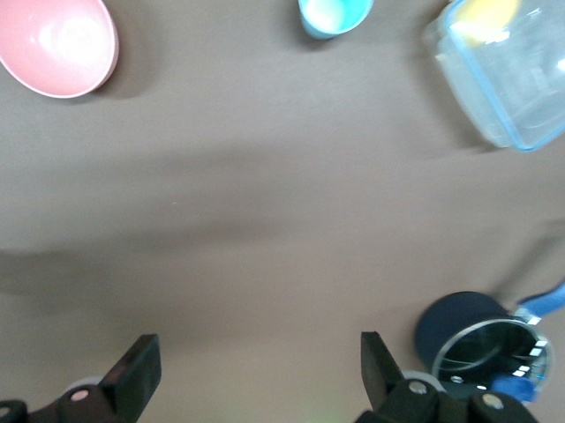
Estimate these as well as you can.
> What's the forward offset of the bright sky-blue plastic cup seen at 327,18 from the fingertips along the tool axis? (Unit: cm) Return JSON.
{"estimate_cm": 29.8}
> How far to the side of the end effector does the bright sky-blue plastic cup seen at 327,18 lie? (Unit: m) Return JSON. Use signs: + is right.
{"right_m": 0.067}
